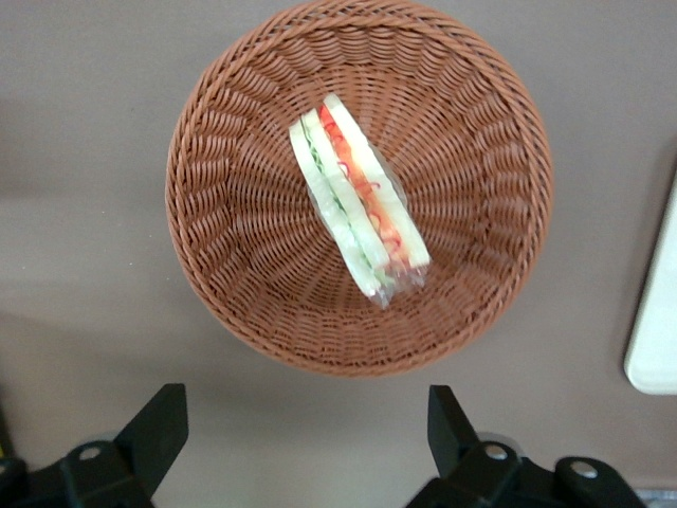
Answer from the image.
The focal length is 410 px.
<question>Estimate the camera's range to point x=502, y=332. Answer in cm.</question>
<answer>41.0 centimetres</answer>
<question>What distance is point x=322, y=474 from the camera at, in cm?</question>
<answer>47.8 centimetres</answer>
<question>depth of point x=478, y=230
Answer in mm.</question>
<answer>355 millimetres</answer>
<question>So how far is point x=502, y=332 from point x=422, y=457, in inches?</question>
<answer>7.0 inches</answer>
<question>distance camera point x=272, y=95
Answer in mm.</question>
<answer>322 millimetres</answer>
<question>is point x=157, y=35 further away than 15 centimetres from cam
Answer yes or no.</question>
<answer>yes</answer>
